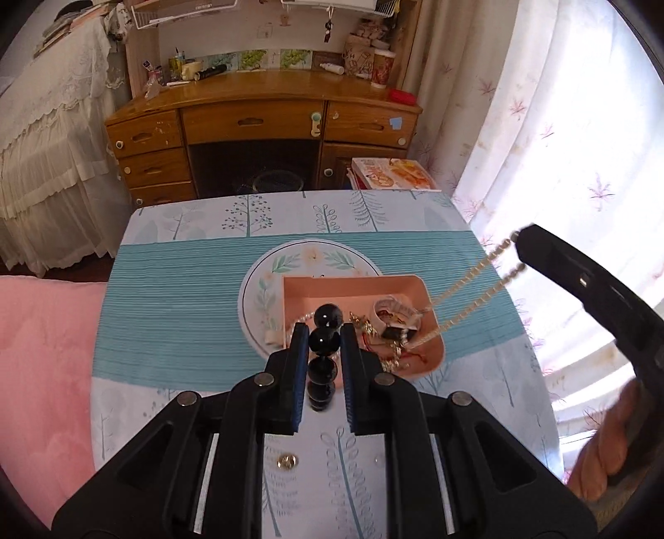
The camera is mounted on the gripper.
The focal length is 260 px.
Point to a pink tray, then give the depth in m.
(353, 286), 0.317 metres
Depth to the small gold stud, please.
0.201 metres.
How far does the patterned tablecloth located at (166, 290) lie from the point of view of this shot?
0.309 metres.
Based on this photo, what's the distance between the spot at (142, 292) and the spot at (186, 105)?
0.689 metres.
